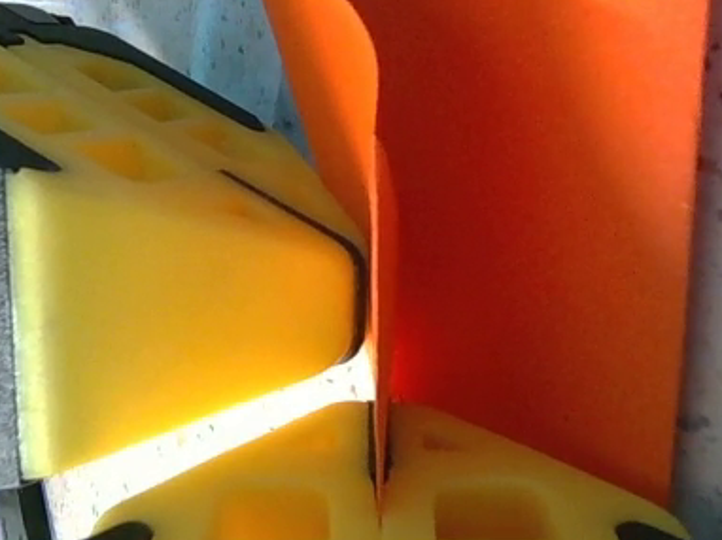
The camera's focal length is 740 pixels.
up-down alignment to the sheet at <560, 85>, tool frame ... up by 4.5 cm
the sheet at <560, 85> offset from gripper (L/R) ... right by 1.9 cm
the sheet at <560, 85> z-depth ... 8.0 cm
